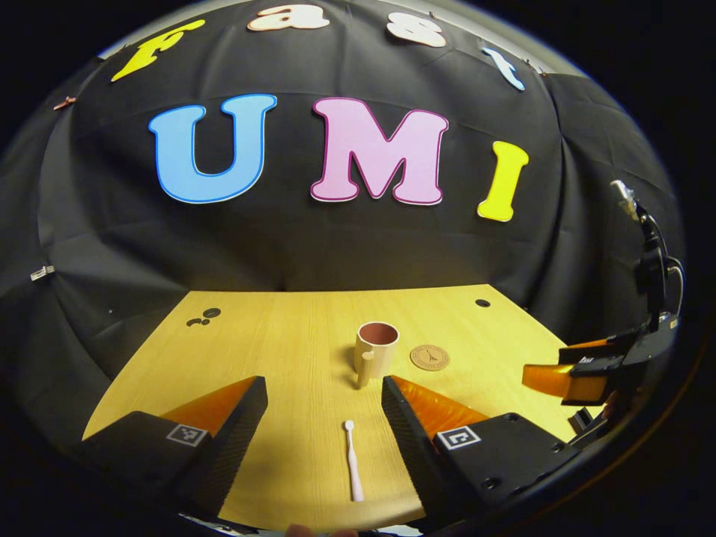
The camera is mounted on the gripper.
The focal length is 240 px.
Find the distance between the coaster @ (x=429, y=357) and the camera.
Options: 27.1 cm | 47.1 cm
47.1 cm
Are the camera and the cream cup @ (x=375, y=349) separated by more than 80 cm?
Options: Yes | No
No
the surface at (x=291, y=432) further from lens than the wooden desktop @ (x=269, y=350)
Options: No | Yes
No
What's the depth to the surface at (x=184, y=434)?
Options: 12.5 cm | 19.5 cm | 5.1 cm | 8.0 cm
5.1 cm
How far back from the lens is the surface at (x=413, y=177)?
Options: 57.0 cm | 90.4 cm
57.0 cm
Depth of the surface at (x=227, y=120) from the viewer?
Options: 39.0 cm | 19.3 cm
39.0 cm
